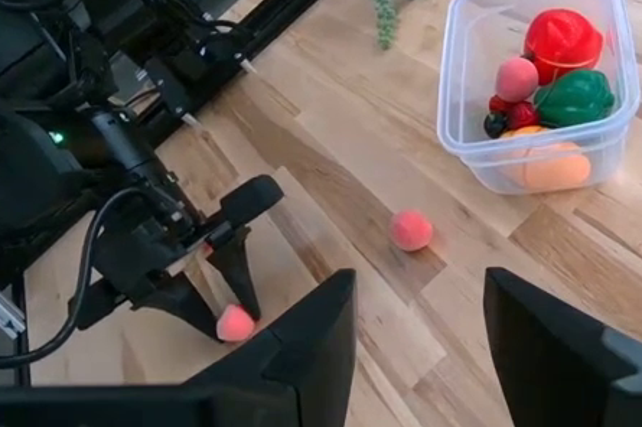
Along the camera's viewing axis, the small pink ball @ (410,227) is 36.4 cm out.
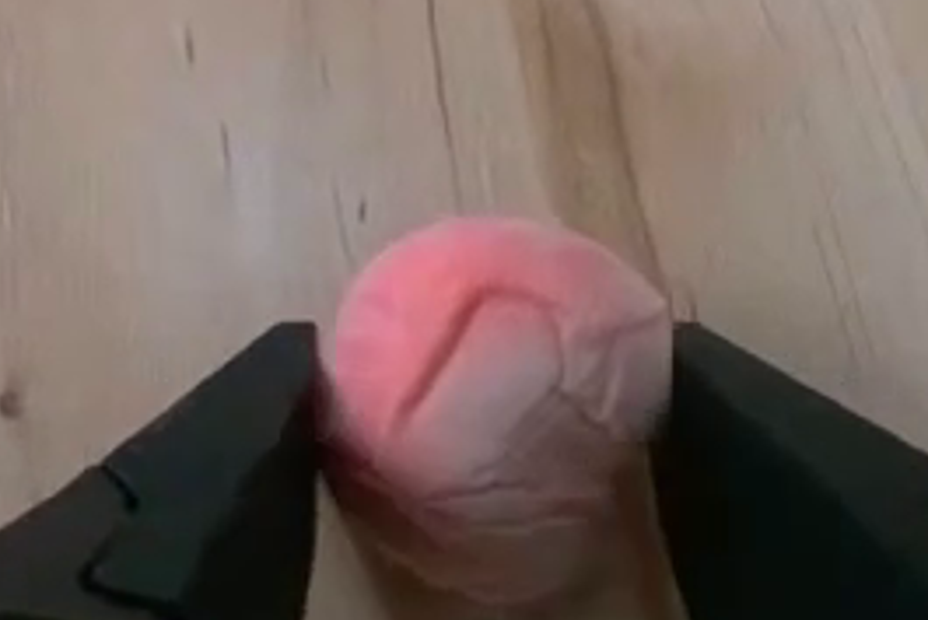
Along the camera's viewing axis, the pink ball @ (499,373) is 9.1 cm out.
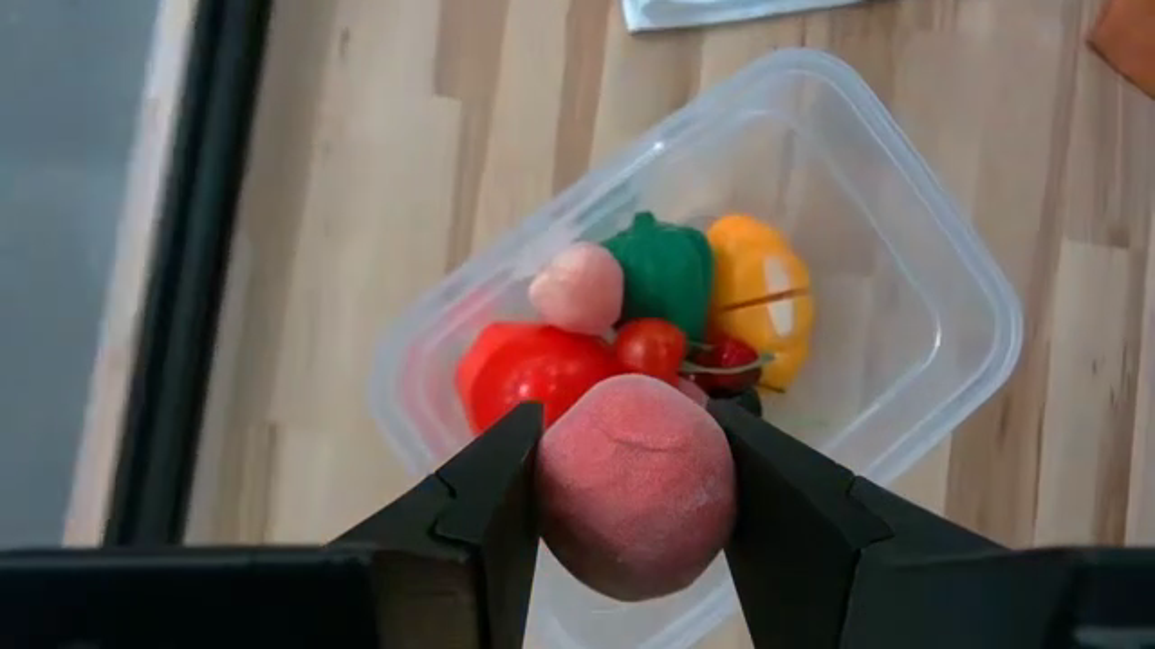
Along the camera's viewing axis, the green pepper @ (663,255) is 20.9 cm out.
